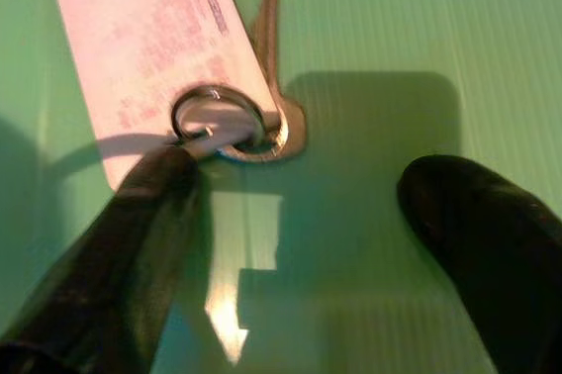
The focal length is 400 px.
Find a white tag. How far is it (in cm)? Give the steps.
Pixel: (154, 28)
Opposite edges: (74, 59), (237, 12)
Size in pixels = √((237 - 74)² + (59 - 12)²) = 170 px
Real size ≈ 4.8 cm
Depth = focal length × real size / size in pixels = 400 × 4.8 / 170 = 11.3 cm
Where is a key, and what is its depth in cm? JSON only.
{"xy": [284, 141], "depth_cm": 10.4}
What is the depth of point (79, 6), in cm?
11.6
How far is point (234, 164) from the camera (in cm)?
10.7
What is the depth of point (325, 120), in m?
0.110
